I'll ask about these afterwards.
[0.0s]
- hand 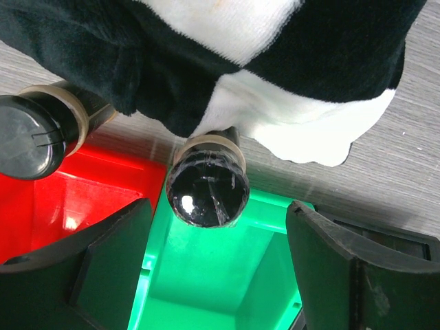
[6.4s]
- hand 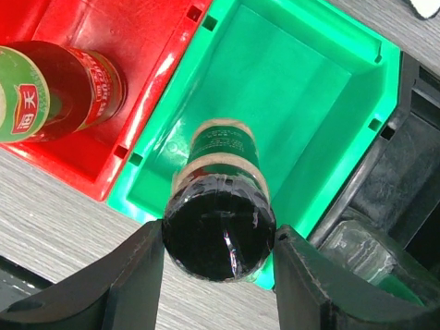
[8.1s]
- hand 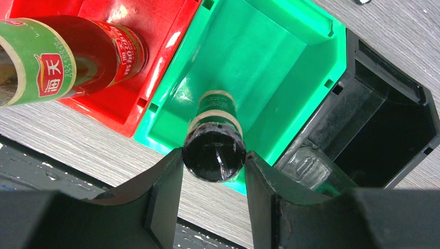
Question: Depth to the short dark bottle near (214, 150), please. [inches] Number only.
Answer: 5.4

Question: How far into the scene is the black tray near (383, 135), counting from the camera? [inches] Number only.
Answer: 9.7

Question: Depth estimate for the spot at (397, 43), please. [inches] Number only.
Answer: 9.6

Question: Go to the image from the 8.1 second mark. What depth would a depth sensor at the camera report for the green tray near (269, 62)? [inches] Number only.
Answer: 9.7

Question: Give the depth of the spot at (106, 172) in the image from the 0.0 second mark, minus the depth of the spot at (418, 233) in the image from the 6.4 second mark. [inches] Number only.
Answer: -4.7

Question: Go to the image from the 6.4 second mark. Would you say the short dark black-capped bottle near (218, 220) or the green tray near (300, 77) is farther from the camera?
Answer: green tray

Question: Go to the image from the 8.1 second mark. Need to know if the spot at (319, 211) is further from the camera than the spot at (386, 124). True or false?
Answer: false

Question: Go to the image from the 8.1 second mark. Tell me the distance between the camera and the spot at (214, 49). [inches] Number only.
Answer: 9.5

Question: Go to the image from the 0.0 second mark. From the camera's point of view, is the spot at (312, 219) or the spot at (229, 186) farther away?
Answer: spot at (229, 186)

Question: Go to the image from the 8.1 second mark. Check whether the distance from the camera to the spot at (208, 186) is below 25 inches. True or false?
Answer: true

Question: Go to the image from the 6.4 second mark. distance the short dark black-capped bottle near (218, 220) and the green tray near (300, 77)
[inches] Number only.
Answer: 7.9

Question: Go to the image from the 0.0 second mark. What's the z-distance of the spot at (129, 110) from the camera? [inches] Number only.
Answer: 6.0

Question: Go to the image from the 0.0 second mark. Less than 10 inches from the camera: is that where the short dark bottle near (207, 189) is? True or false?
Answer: true

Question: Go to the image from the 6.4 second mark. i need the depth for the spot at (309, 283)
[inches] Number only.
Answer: 3.5

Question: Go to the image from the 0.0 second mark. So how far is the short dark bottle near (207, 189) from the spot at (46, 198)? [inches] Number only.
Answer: 7.6

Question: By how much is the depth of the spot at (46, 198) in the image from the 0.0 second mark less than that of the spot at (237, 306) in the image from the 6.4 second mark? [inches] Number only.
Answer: 3.4

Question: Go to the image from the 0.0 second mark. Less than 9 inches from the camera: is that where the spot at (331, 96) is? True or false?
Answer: true

